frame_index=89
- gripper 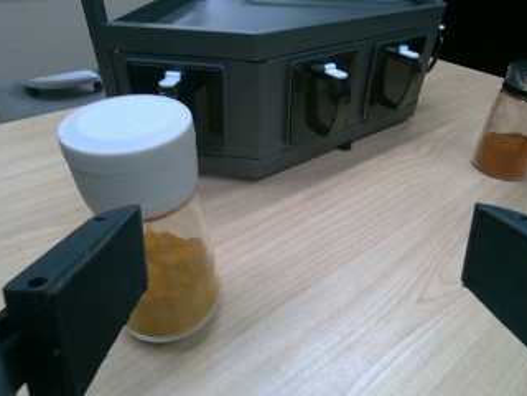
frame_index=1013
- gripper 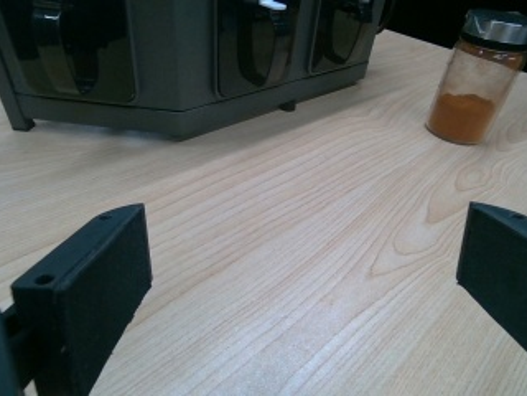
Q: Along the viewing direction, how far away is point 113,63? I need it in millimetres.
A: about 215 millimeters
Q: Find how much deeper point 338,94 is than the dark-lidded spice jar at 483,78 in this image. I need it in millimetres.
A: about 91 millimeters
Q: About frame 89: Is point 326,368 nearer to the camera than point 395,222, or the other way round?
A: point 326,368
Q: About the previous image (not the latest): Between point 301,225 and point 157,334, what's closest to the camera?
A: point 157,334
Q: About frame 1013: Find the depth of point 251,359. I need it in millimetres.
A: about 138 millimeters
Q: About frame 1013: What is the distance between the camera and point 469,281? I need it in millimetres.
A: about 92 millimeters
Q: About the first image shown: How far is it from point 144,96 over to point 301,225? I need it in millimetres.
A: about 151 millimeters
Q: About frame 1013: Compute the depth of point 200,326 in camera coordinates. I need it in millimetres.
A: about 147 millimeters
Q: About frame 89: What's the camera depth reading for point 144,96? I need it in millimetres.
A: about 169 millimeters
